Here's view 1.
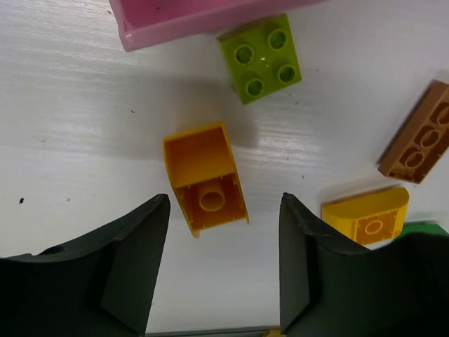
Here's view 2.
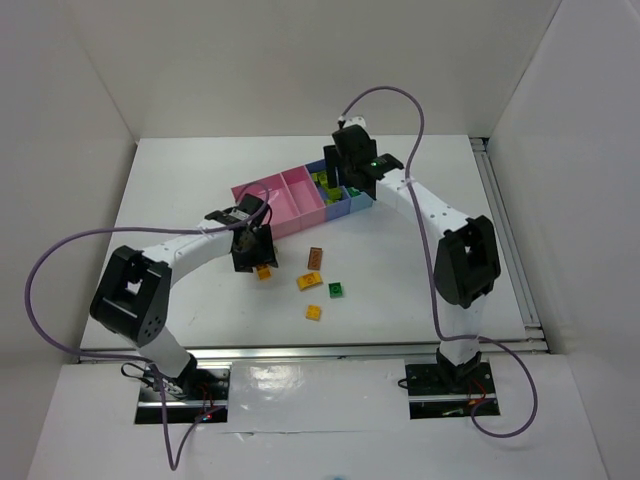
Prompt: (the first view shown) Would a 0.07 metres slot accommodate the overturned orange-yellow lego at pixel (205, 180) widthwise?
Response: yes

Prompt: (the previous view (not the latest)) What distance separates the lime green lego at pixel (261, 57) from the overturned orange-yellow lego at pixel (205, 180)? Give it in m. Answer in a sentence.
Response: Measured point to point, the lime green lego at pixel (261, 57) and the overturned orange-yellow lego at pixel (205, 180) are 0.062 metres apart.

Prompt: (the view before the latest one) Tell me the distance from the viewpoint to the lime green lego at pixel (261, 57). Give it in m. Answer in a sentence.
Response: The range from the camera to the lime green lego at pixel (261, 57) is 0.126 metres.

